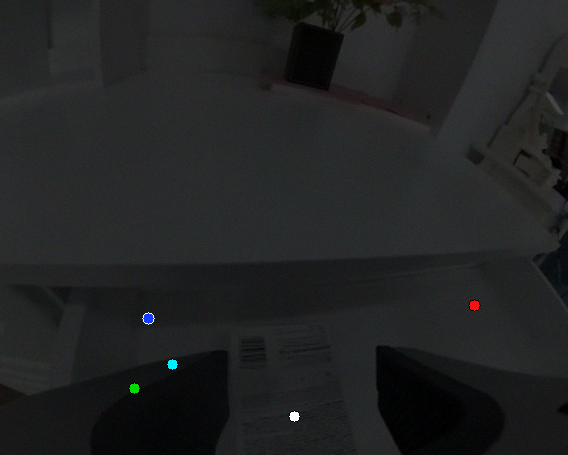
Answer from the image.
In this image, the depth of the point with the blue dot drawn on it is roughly 18cm.
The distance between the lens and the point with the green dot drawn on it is 4cm.
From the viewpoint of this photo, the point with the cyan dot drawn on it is 6cm away.
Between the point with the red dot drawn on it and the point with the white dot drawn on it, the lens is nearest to the point with the white dot drawn on it.
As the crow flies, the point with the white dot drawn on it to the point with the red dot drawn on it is 30cm.
